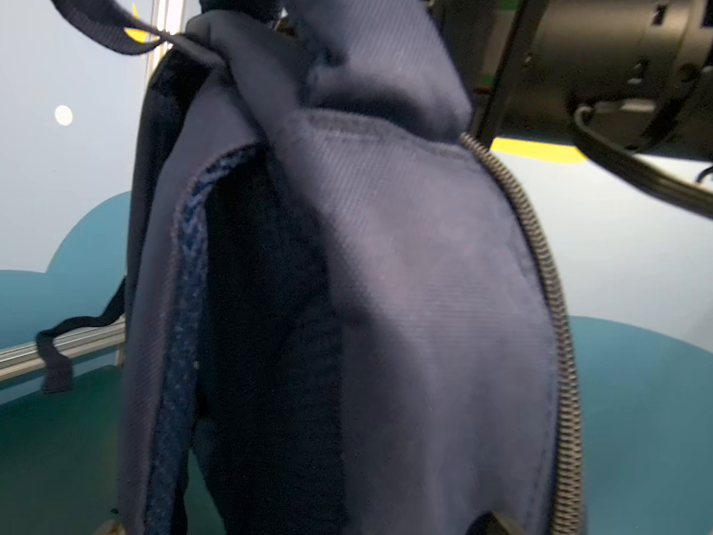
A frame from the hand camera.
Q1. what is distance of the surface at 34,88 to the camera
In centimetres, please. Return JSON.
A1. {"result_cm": 43.3}

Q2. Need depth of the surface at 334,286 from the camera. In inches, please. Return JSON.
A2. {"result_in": 3.0}

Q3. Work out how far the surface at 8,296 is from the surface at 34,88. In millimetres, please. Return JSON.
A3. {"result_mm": 248}

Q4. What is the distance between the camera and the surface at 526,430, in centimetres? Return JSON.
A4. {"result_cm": 8.9}

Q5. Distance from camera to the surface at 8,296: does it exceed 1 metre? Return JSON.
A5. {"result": false}

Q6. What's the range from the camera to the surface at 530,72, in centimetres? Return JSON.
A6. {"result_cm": 13.9}

